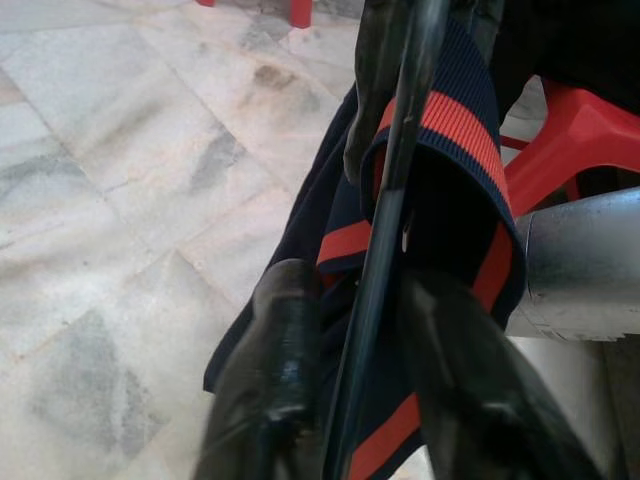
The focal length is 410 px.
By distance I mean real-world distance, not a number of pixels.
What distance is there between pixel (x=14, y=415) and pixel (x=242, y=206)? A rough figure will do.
54 cm.

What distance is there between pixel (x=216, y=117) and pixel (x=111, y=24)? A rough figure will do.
41 cm.

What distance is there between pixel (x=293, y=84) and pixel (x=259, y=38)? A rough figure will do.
20 cm.

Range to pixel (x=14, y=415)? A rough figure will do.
65 cm.

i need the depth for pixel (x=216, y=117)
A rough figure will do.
100 cm.

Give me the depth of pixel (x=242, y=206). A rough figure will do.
90 cm.

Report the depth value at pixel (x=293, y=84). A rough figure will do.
110 cm.

